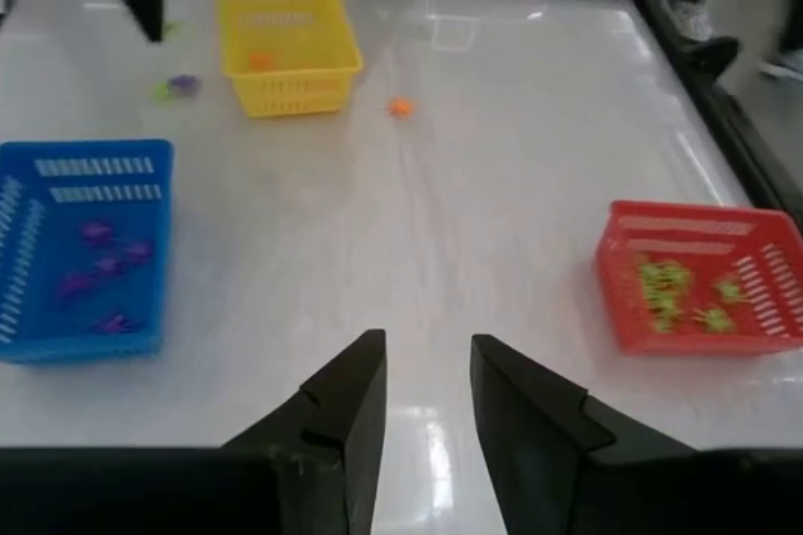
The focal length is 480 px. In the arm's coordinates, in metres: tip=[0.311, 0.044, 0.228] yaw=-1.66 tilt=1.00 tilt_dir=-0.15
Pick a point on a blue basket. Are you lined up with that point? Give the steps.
Blue basket: pixel (57, 245)
Spot straight below the gripper: (373, 515)
Offset right in the picture ≈ -0.233 m
Offset up in the picture ≈ 0.166 m
Picture right, in the arm's axes = (cos(yaw), sin(yaw)) = (cos(-1.66), sin(-1.66)) = (-0.089, -0.996)
Picture up, in the arm's axes = (-sin(yaw), cos(yaw)) = (0.996, -0.089)
Move = offset right × picture right + offset up × picture up = -0.233 × (-0.089, -0.996) + 0.166 × (0.996, -0.089) = (0.186, 0.217) m
Target = tip + move = (0.311, 0.044) + (0.186, 0.217) = (0.497, 0.261) m
Distance to move = √(0.186² + 0.217²) = 0.286 m
Lined up (within 0.02 m)? 0.286 ≥ 0.02, so no
